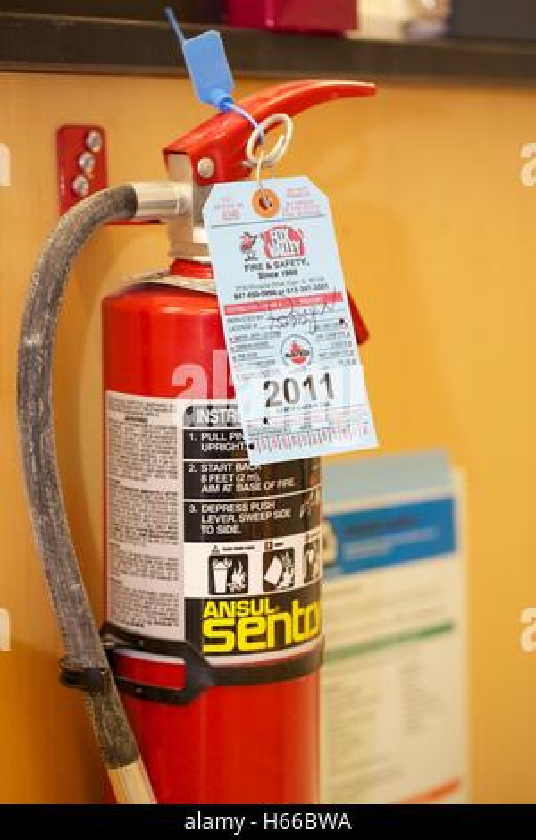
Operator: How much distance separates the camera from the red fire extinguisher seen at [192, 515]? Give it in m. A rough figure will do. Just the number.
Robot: 1.11
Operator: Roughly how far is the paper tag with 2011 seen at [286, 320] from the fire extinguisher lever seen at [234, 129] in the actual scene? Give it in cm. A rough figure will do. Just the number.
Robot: 11
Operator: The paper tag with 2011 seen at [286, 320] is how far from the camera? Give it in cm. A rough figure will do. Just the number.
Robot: 111
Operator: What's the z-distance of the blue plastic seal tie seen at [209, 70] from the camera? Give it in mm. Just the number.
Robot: 1126
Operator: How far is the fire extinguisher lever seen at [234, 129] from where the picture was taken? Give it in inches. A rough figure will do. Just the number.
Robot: 44
